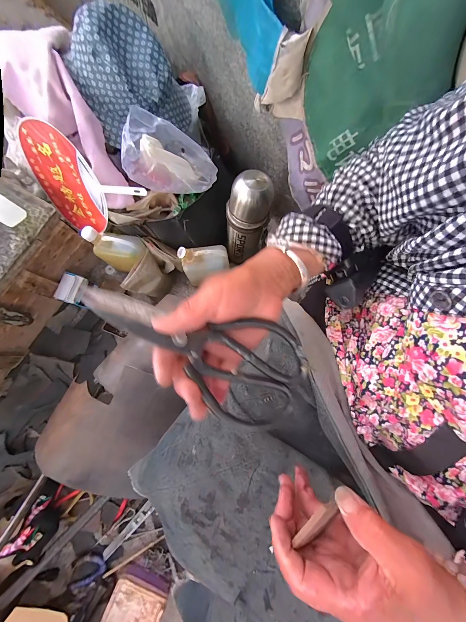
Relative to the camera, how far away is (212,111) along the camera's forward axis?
2.104ft

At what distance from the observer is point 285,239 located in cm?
23.5

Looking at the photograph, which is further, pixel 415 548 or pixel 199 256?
pixel 199 256

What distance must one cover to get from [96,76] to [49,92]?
0.086m

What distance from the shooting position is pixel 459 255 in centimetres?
16.0

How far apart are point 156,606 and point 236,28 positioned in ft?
3.701

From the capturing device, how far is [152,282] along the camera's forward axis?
63.1cm

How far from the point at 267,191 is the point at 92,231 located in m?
0.390

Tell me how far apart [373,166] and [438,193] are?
0.307ft

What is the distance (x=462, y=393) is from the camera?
171mm

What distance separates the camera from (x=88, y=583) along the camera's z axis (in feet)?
1.826

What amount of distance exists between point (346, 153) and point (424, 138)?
0.269 meters

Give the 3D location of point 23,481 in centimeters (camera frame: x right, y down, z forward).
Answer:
(-49.7, 40.4, 58.4)

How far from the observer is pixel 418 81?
25.2cm

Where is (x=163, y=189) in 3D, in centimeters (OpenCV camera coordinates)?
(-14.0, -24.6, 49.9)

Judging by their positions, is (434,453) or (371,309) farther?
(371,309)

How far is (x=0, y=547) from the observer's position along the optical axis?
361 mm

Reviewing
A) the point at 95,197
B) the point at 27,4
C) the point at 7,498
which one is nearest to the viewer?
the point at 95,197

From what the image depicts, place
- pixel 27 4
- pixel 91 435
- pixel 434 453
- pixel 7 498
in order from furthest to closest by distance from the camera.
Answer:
pixel 27 4, pixel 7 498, pixel 91 435, pixel 434 453

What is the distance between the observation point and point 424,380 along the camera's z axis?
199 mm

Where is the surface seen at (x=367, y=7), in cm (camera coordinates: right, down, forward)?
(14.6, -32.8, 26.6)

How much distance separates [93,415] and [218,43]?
75.5cm

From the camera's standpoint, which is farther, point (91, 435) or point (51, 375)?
point (51, 375)
